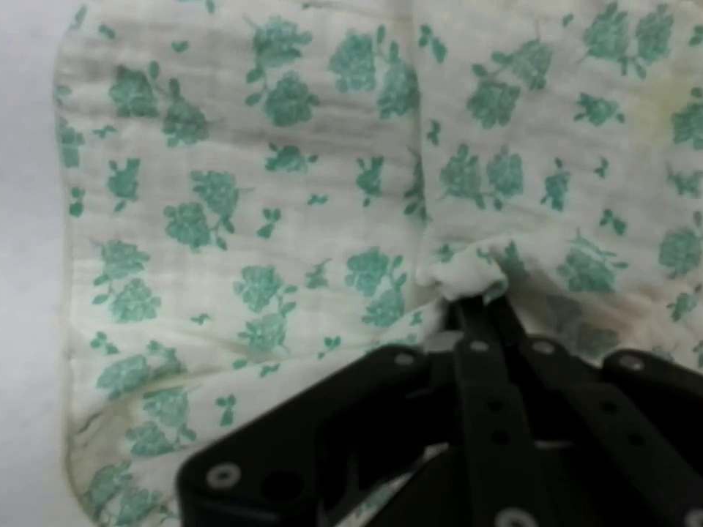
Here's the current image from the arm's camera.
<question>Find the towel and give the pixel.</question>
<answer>265,184</answer>
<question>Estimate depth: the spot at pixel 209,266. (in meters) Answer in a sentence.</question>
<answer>Seen from the camera, the spot at pixel 209,266 lies at a depth of 0.167 meters.</answer>
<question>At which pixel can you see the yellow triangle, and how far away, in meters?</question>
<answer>This image doesn't seem to have a yellow triangle in it.</answer>
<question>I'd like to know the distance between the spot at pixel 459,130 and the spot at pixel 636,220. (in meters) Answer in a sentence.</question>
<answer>Taking depth into account, the spot at pixel 459,130 and the spot at pixel 636,220 are 0.057 meters apart.</answer>
